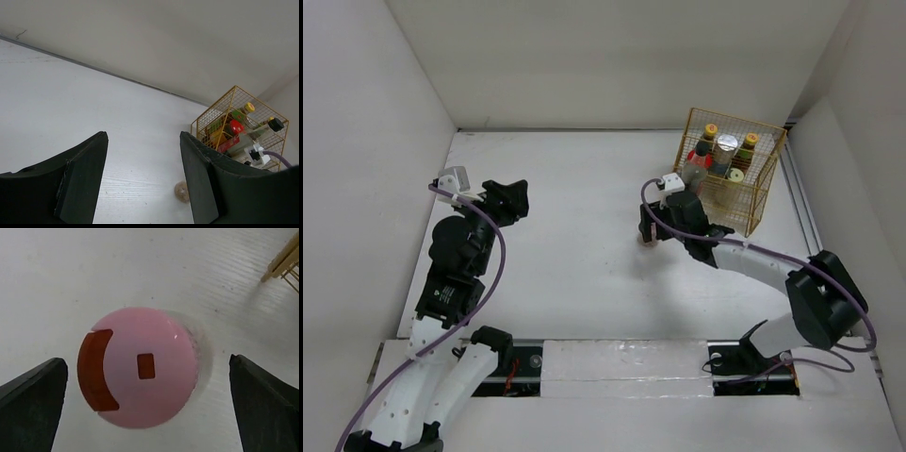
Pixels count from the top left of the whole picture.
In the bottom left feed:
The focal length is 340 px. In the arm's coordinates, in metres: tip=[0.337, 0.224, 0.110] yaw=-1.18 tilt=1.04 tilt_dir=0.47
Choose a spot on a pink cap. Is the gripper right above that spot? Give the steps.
Pink cap: pixel (140, 367)
Spot straight below the gripper: (147, 363)
Error right in the image ~ 0.001 m
Error up in the image ~ -0.002 m
Image right, in the arm's axes = (cos(yaw), sin(yaw)) = (cos(-1.18), sin(-1.18)) = (0.381, -0.925)
Image up, in the arm's axes = (-sin(yaw), cos(yaw)) = (0.925, 0.381)
Move = error right * image right + error up * image up = 0.001 * (0.381, -0.925) + (-0.002) * (0.925, 0.381) = (-0.001, -0.002) m
New position = tip + move = (0.337, 0.224) + (-0.001, -0.002) = (0.336, 0.222) m
Distance to move = sqrt((-0.001)**2 + (-0.002)**2) = 0.002 m
Lined up (within 0.02 m)? 0.002 < 0.02, so yes
